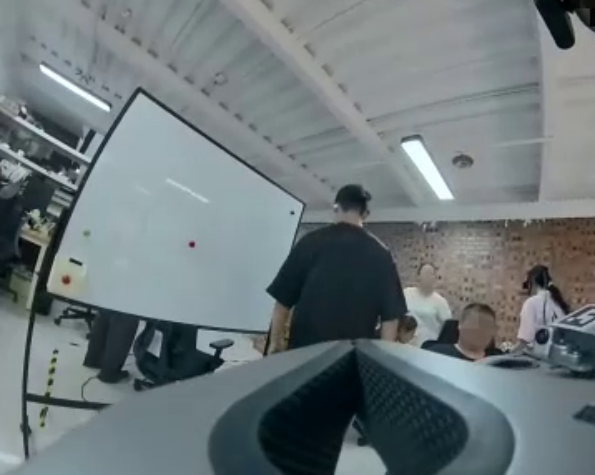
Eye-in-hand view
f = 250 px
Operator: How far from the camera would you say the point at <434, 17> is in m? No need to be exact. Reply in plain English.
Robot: That's 1.2 meters.
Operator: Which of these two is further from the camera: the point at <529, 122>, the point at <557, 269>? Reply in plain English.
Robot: The point at <557, 269> is further away.
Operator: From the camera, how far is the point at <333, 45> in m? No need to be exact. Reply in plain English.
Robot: Maybe 1.7 meters.
